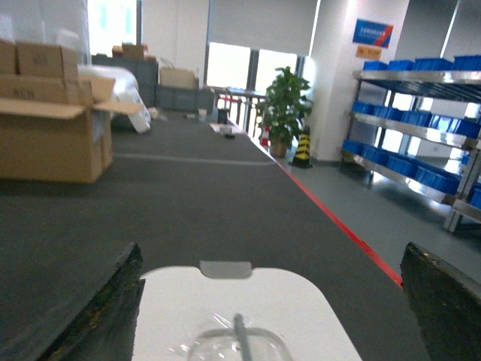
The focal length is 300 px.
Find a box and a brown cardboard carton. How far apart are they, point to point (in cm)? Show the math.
Box: pixel (46, 60), depth: about 90.6 cm
Brown cardboard carton: pixel (16, 86), depth: about 89.1 cm
Difference across the image: about 11.5 cm
Depth difference = 90.6 - 89.1 = 1.5 cm
Straight-line distance = sqrt(difference across the image^2 + depth difference^2) = sqrt(11.5^2 + 1.5^2) = 11.6 cm
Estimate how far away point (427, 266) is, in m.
0.09
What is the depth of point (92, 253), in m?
0.65
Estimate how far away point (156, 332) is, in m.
0.28
